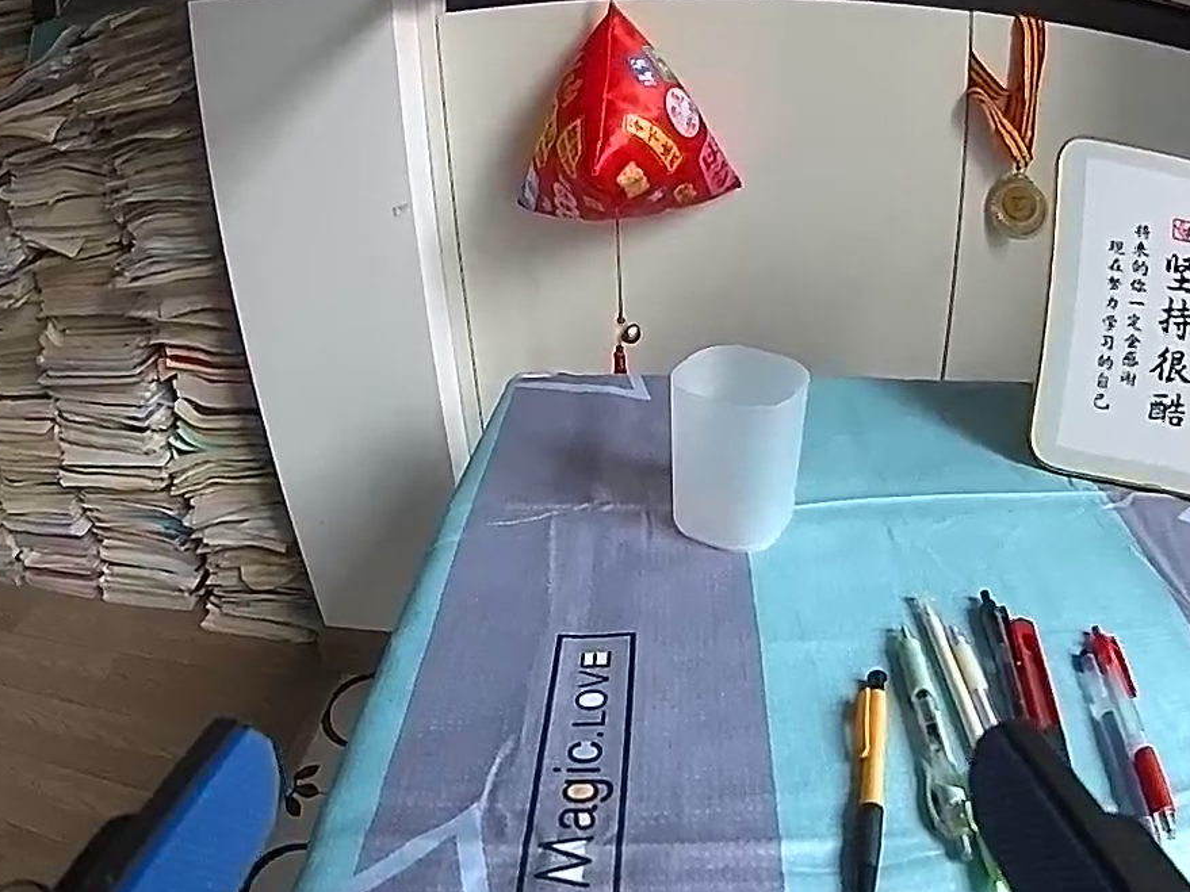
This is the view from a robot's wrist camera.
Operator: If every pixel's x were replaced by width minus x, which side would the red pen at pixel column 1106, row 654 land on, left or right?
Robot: left
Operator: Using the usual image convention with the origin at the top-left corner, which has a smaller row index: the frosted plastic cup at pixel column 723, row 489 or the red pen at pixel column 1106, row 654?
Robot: the frosted plastic cup
